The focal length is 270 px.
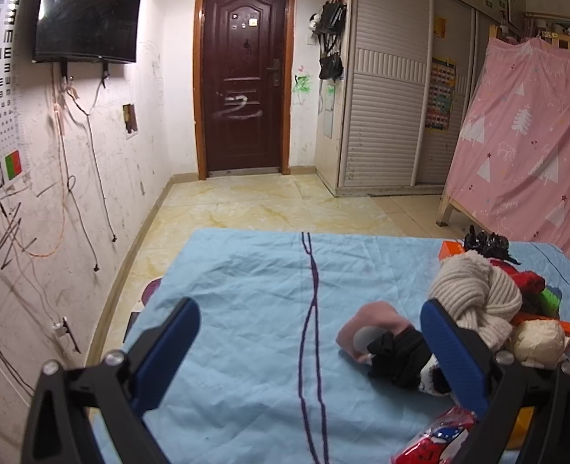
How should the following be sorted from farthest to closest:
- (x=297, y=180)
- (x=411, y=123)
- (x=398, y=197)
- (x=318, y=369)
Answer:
(x=297, y=180), (x=398, y=197), (x=411, y=123), (x=318, y=369)

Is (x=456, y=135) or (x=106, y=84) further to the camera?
(x=456, y=135)

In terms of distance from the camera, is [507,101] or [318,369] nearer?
[318,369]

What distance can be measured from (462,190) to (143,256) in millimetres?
2157

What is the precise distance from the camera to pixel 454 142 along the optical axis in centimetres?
214.8

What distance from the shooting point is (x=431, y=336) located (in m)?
0.094

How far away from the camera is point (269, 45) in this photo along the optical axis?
201.6 cm

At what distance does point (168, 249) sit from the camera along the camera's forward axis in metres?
1.562

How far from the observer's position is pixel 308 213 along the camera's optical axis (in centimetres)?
197.3

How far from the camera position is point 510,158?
1.127 meters

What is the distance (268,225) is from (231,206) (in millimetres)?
415

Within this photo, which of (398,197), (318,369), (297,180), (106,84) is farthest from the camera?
(297,180)

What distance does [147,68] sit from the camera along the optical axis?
1.548 meters

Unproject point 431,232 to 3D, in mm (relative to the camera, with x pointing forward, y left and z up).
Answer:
(1761, -1070, -1)

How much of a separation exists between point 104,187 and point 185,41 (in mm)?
1610

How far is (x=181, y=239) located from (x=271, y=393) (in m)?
1.663

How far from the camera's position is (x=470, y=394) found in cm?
5.6

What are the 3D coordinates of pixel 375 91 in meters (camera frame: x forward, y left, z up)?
(1.777, -0.674, 1.085)

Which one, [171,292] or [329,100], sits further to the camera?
[329,100]

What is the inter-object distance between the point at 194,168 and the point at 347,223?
1.595 metres

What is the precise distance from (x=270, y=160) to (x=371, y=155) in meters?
1.019

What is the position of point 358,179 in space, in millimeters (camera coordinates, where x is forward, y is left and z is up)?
(2172, -614, 441)

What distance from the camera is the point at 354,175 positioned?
2.150m
